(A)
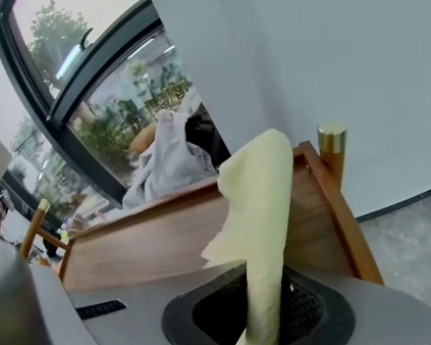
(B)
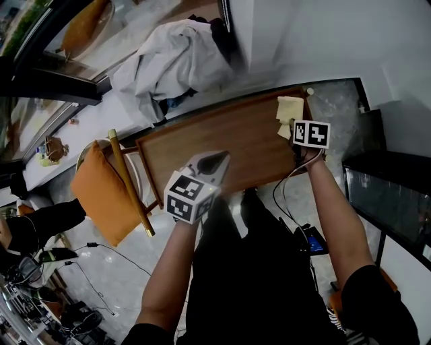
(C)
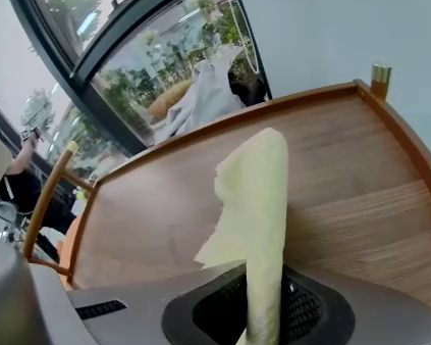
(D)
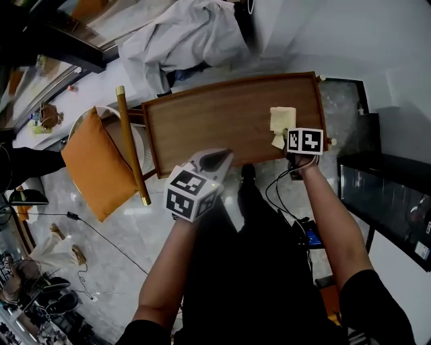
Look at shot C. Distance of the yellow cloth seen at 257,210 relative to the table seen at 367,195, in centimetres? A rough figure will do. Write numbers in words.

Nine centimetres

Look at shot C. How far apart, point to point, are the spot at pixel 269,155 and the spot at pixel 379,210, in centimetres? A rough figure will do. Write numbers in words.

Nine centimetres

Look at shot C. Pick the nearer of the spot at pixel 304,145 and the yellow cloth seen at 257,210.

The yellow cloth seen at 257,210

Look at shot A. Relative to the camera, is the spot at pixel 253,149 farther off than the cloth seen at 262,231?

Yep

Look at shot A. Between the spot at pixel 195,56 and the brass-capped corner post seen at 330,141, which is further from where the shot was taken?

The spot at pixel 195,56

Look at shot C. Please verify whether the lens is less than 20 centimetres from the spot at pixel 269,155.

Yep

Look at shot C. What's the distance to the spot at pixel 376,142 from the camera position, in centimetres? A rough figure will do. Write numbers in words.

Nine centimetres

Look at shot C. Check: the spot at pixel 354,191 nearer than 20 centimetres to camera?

Yep

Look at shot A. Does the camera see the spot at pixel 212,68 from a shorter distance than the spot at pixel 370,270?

Nope

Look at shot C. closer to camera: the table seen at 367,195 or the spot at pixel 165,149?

The table seen at 367,195

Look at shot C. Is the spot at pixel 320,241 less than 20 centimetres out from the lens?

Yep

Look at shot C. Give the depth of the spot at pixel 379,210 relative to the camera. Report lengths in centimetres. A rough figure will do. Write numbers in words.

Seven centimetres

